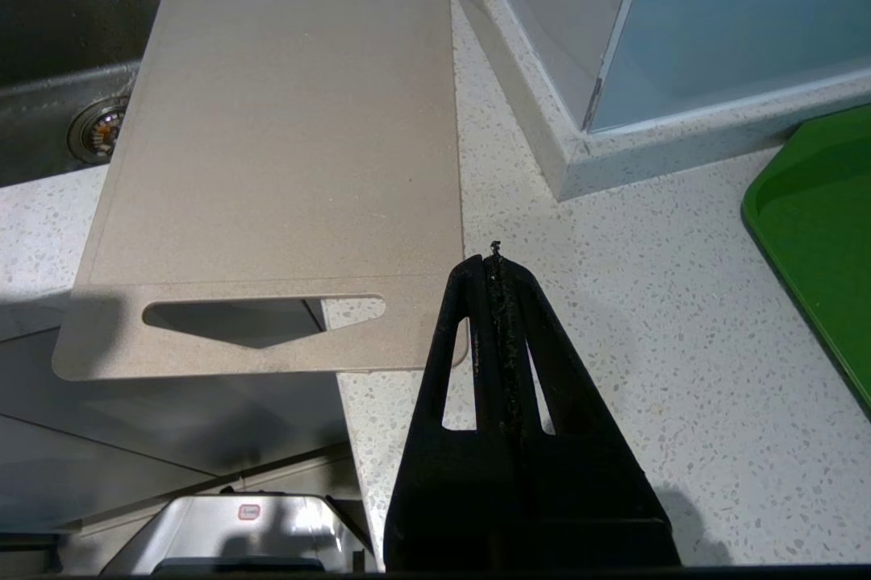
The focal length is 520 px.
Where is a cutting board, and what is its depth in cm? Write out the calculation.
Position in the image: (282, 190)
Opposite edges: (103, 189), (459, 189)
Size in the image = 459 − 103 = 356 px
Physical size ≈ 26.2 cm
Distance = focal length × physical size / size in the image = 520 × 26.2 / 356 = 38.3 cm
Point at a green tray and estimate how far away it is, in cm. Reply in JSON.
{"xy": [848, 200], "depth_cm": 37.3}
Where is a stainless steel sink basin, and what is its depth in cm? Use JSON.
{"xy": [31, 61], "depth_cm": 66.6}
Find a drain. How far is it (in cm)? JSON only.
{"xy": [96, 126], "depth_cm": 67.2}
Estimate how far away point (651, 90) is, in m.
0.316
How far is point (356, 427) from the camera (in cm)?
28.9
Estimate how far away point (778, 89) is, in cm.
35.2
